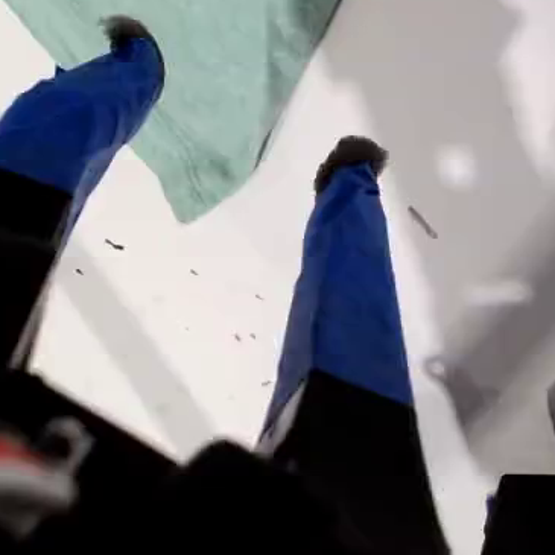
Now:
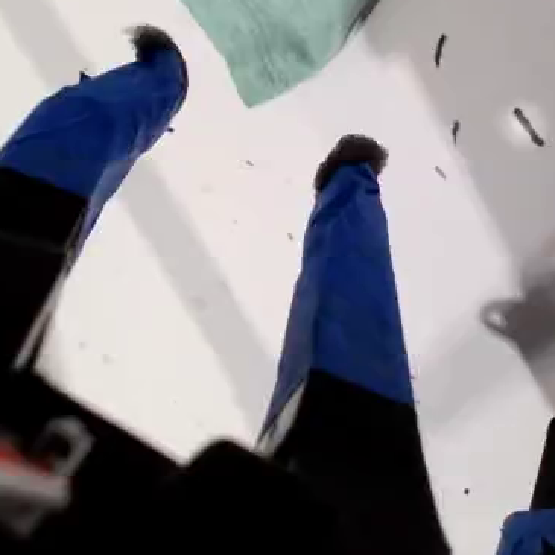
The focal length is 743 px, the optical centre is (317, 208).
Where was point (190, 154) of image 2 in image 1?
[140, 269]
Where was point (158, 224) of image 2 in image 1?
[117, 336]
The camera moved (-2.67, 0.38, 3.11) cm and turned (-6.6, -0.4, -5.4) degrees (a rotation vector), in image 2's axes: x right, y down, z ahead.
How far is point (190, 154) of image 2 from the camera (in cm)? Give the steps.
In image 1: (140, 269)
Lens distortion: small
Corrected for the turn = (140, 269) rotated by (6.6, 0.4, 5.4) degrees = (145, 167)
Shift in x = 145 − 190 = -45 px
Pixels from centre = 145 − 317 = -172 px
Depth = (focal length × move right − pixels from centre × move ahead) / shift = (743 × (-2.67) − (-172) × 3.11) / (-45) = (-1983.81 − (-534.92)) / (-45) = -1448.89 / (-45) = 32.2 cm
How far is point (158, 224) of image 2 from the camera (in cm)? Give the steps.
In image 1: (117, 336)
Lens distortion: small
Corrected for the turn = (117, 336) rotated by (6.6, 0.4, 5.4) degrees = (118, 230)
Shift in x = 118 − 158 = -40 px
Pixels from centre = 118 − 317 = -199 px
Depth = (focal length × move right − pixels from centre × move ahead) / shift = (743 × (-2.67) − (-199) × 3.11) / (-40) = (-1983.81 − (-618.89)) / (-40) = -1364.92 / (-40) = 34.1 cm
